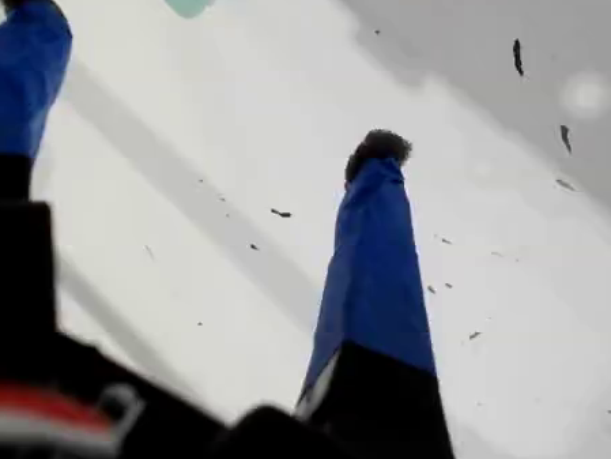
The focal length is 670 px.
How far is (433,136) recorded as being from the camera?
23.0cm

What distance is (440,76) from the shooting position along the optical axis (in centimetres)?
21.6

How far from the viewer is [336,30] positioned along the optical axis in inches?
8.98

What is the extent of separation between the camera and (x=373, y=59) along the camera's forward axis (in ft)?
0.742

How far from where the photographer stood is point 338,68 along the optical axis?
0.776 feet

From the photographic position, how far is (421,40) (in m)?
0.213

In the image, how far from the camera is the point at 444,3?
7.96 inches

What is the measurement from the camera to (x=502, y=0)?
0.628 feet

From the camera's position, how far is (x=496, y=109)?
8.30 inches
